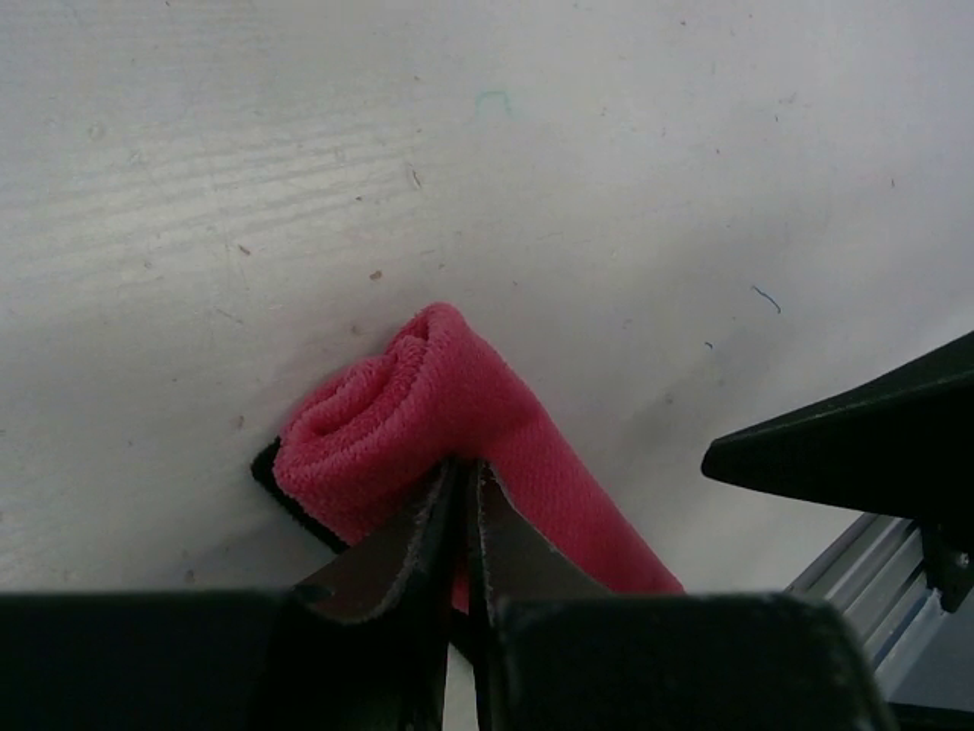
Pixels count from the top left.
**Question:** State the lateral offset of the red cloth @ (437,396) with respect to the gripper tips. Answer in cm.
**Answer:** 0.5 cm to the left

